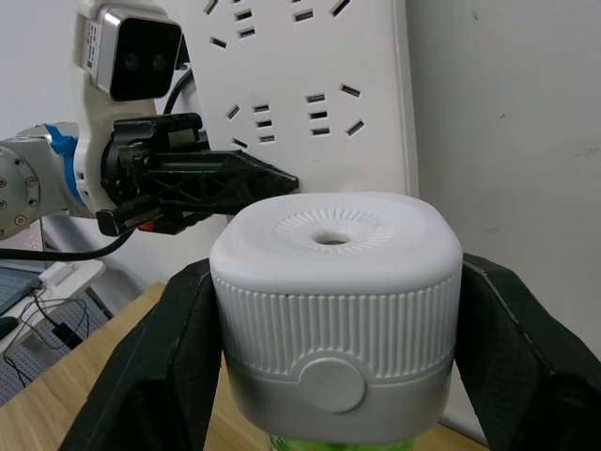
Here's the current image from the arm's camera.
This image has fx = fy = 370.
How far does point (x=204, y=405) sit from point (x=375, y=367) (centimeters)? Around 3.5 centimeters.
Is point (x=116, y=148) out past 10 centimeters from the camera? Yes
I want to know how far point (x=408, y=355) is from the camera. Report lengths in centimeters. Maybe 7.0 centimeters.
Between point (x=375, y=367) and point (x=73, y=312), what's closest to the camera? Closer: point (x=375, y=367)
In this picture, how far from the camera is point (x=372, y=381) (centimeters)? The depth is 7.1 centimeters.
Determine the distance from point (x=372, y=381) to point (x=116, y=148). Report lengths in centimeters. Close to 16.7 centimeters.
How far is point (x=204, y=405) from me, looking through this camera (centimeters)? Roughly 7.3 centimeters.
